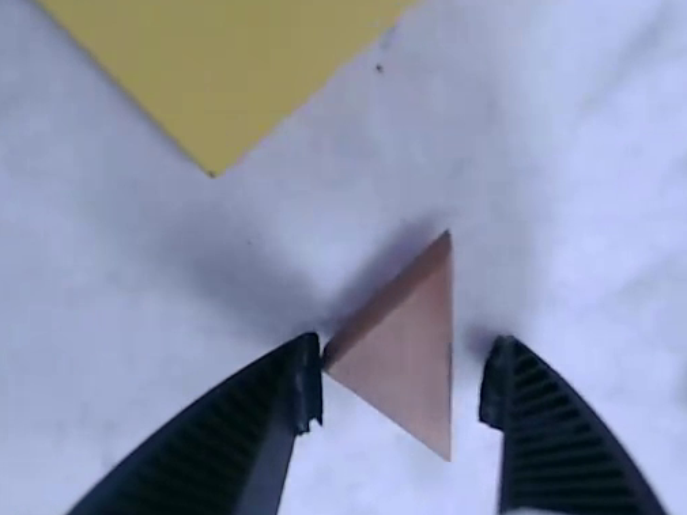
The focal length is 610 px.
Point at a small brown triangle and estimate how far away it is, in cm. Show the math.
Location: (391, 355)
Edges: (327, 345), (450, 345)
Size in the image = 450 - 327 = 123 px
True size ≈ 2.4 cm
Depth = focal length × true size / size in the image = 610 × 2.4 / 123 = 11.9 cm
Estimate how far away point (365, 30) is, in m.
0.092
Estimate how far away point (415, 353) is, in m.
0.109
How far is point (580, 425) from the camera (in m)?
0.095
